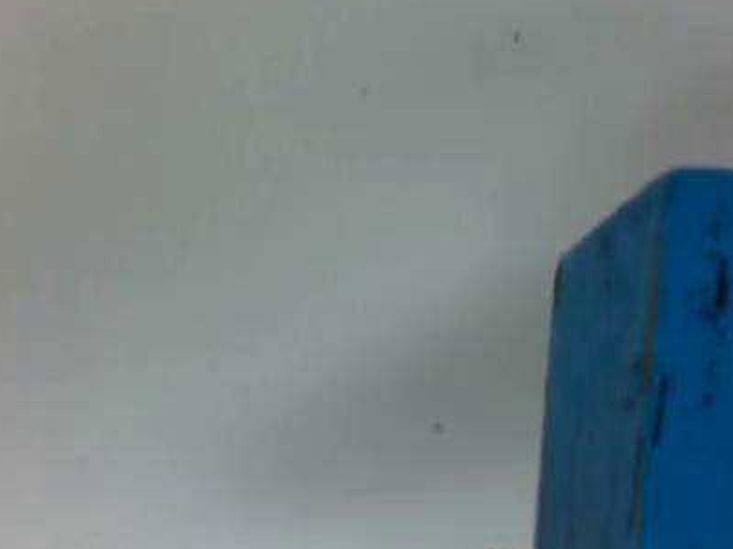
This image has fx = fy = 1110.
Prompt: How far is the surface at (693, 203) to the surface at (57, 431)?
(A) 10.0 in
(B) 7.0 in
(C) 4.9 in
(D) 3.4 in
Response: B

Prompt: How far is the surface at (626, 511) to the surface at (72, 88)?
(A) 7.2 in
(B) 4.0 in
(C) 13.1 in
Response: A

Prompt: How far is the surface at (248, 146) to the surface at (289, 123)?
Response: 0.4 in

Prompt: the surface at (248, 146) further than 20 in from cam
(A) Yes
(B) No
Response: B

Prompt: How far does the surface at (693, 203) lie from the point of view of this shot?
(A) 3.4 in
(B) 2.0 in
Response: A

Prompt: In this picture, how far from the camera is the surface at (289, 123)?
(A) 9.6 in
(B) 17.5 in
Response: A

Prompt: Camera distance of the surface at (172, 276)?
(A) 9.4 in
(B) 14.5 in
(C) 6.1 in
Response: A

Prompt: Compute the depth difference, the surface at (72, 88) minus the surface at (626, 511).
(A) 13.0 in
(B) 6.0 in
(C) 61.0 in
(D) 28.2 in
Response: B

